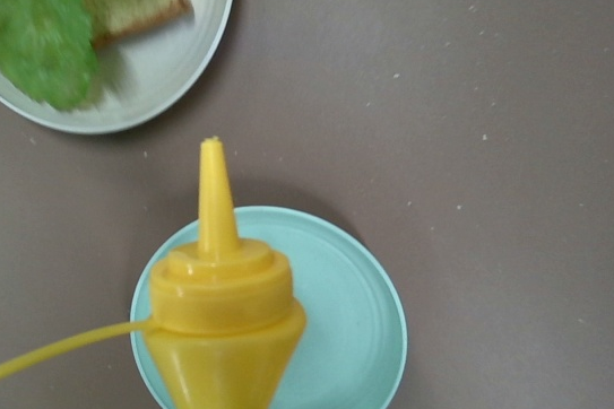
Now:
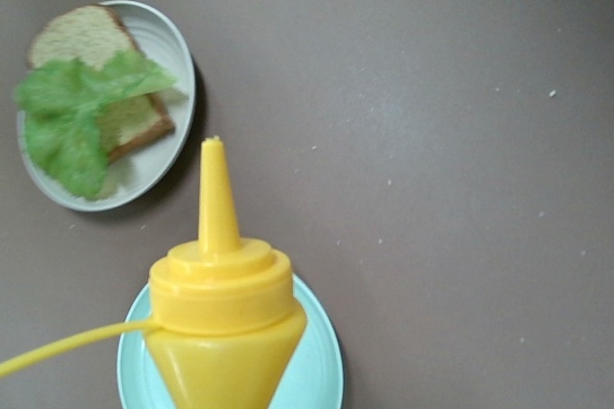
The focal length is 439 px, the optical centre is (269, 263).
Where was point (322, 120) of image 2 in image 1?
[413, 36]
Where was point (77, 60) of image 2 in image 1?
out of view
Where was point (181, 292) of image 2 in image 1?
moved
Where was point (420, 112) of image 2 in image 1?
[542, 47]
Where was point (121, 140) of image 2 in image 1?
[112, 24]
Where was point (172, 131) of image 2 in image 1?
[189, 17]
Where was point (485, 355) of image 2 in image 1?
[542, 333]
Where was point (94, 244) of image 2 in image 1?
[71, 170]
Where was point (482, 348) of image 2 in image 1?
[540, 327]
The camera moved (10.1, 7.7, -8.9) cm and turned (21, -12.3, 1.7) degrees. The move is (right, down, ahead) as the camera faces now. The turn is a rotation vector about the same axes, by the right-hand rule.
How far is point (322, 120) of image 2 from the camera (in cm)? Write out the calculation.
Same point in image 1: (413, 36)
Lens distortion: small
Without the rotation = (413, 36) rotated by (-21, 12.3, -1.7) degrees = (499, 198)
Parallax in x = 499 - 322 = 177 px
Pixels from centre = 499 - 269 = 230 px
Depth = (focal length × move right - pixels from centre × move ahead) / parallax = (439 × 10.1 - 230 × (-8.9)) / 177 = (4433.9 - (-2047)) / 177 = 6480.9 / 177 = 36.6 cm
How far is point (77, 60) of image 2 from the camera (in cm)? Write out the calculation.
Same point in image 1: out of view, so can't triangulate
Depth ≈ 39.7 cm
